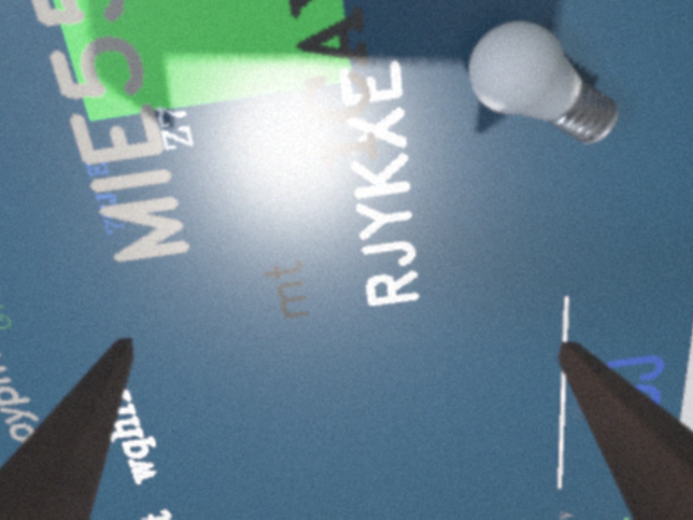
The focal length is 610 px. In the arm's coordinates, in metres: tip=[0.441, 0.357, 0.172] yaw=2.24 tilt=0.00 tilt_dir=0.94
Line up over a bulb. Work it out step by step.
Bulb: at (538, 82)
Spot straight below the gripper: (326, 198)
Offset right in the image ≈ 0.049 m
Offset up in the image ≈ 0.043 m
Image right, in the arm's axes = (cos(yaw), sin(yaw)) = (cos(2.24), sin(2.24)) = (-0.620, 0.784)
Image up, in the arm's axes = (-sin(yaw), cos(yaw)) = (-0.784, -0.620)
Move = offset right × image right + offset up × image up = 0.049 × (-0.620, 0.784) + 0.043 × (-0.784, -0.620) = (-0.064, 0.012) m
Goal = tip + move = (0.441, 0.357) + (-0.064, 0.012) = (0.377, 0.369) m
Distance to move = √((-0.064)² + 0.012²) = 0.065 m
Lined up before moving (within 0.02 m)? 0.065 ≥ 0.02, so no
